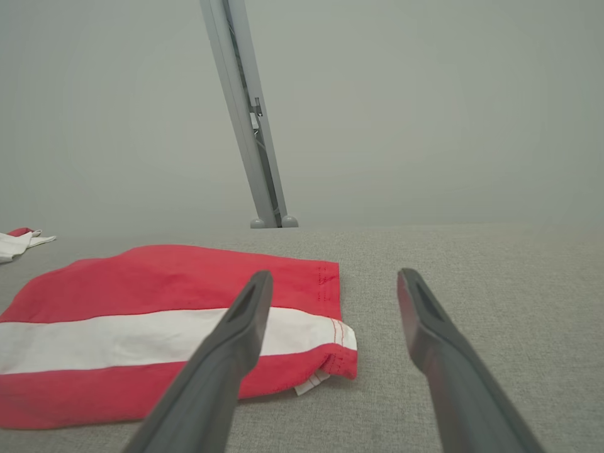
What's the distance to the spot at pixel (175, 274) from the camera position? 24.4 centimeters
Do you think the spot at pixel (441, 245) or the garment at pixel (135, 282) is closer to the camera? the garment at pixel (135, 282)
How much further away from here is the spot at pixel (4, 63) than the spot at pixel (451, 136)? 10.3 centimeters
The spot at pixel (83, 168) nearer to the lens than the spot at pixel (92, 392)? no
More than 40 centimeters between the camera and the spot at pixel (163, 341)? no
